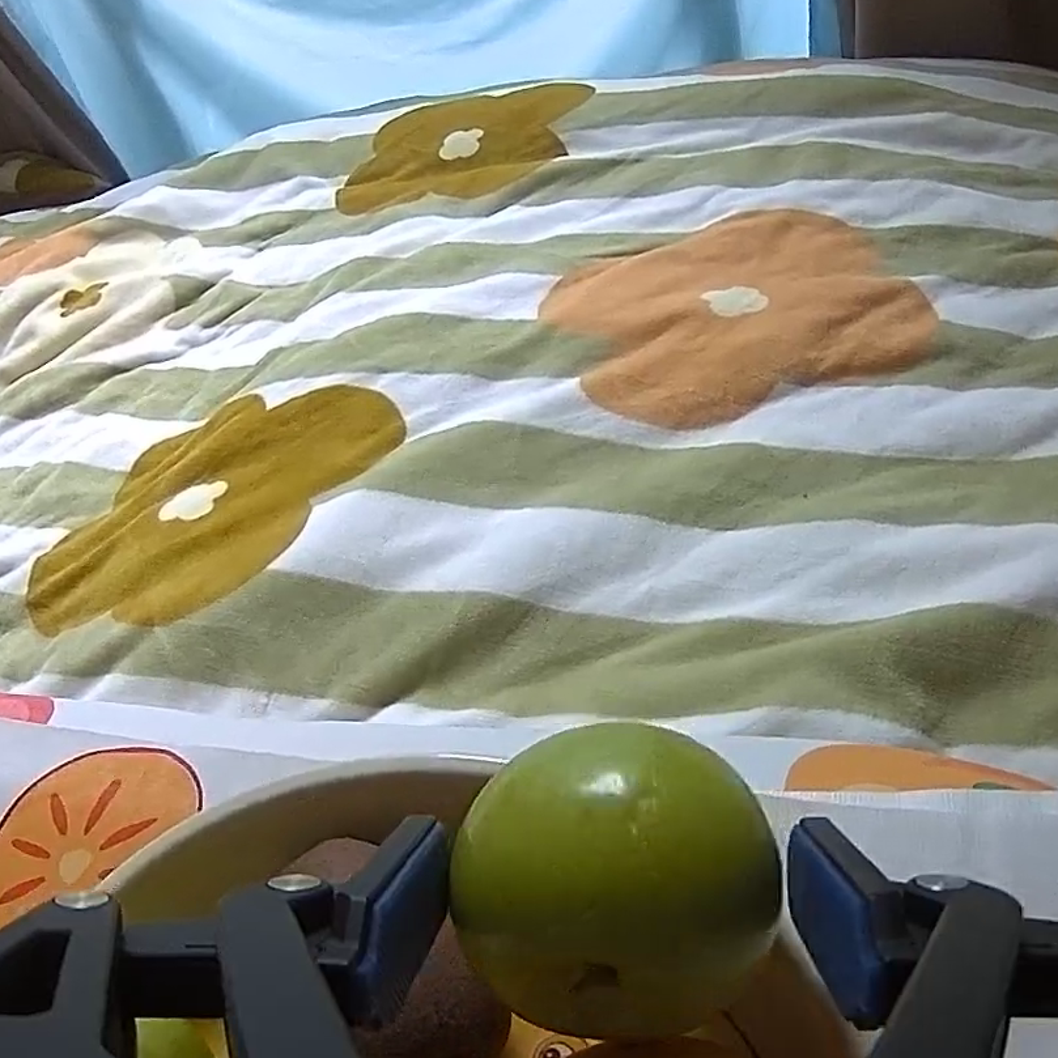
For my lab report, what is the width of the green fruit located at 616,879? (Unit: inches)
1.8 inches

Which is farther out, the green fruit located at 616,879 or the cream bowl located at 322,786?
The cream bowl

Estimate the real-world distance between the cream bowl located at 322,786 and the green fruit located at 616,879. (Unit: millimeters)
109 millimeters

